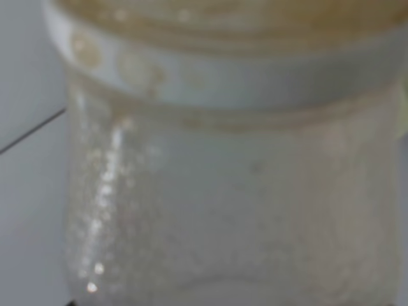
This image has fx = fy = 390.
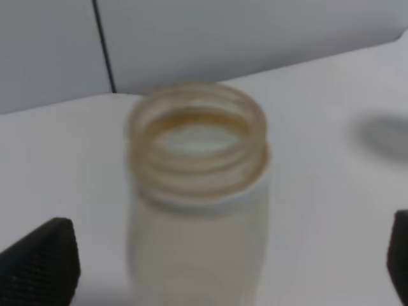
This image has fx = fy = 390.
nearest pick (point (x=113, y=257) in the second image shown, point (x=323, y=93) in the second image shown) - point (x=113, y=257) in the second image shown
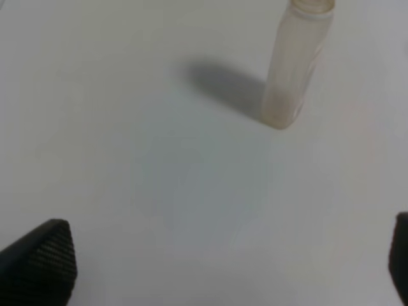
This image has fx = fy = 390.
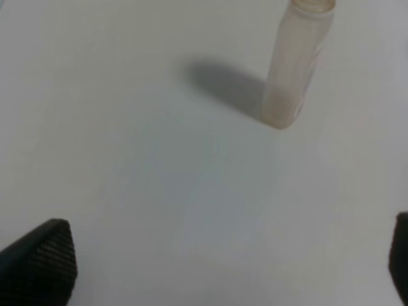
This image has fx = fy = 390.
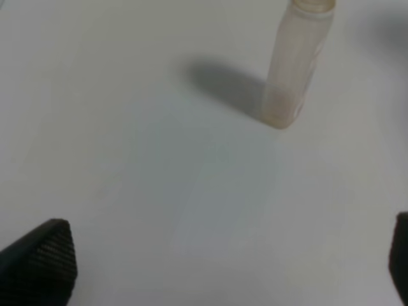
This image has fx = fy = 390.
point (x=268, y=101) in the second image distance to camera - 0.413 m
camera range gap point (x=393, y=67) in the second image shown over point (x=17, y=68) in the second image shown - 0.141 m
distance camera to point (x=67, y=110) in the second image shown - 0.375 m
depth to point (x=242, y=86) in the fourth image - 0.508 m
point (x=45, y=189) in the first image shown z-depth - 0.449 m
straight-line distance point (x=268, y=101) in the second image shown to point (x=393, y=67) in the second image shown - 0.205 m
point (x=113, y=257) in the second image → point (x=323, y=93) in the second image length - 0.298 m
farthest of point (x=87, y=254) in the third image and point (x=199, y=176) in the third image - point (x=199, y=176) in the third image
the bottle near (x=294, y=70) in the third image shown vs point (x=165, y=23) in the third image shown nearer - the bottle near (x=294, y=70) in the third image shown
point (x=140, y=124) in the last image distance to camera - 0.457 m
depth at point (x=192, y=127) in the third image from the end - 0.461 m
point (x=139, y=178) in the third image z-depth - 0.414 m
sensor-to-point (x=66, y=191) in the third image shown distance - 0.398 m
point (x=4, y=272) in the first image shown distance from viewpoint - 0.419 m
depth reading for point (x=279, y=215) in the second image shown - 0.280 m
